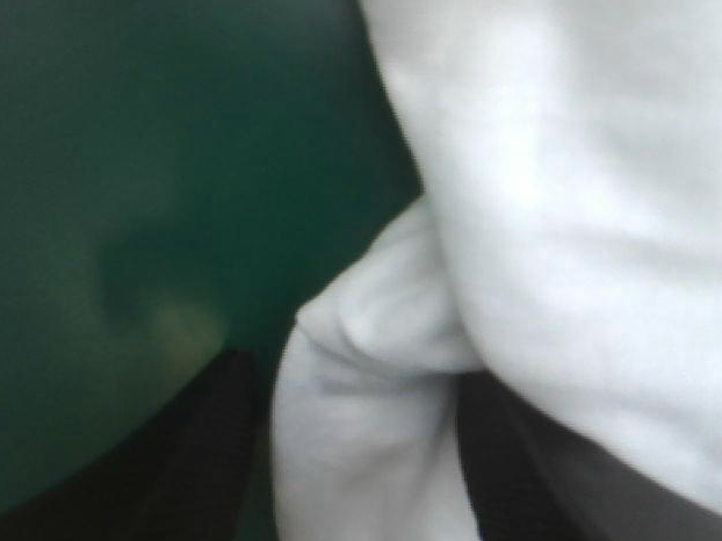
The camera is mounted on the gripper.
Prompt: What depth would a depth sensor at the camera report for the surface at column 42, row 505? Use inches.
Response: 2.7

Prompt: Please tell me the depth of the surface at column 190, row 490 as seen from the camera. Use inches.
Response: 3.2

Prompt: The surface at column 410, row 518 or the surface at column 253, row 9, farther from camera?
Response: surface at column 410, row 518

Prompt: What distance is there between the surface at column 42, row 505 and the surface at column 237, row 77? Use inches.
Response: 2.5

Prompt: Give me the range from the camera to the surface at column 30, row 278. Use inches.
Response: 4.0

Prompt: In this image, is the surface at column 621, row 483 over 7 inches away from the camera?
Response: no

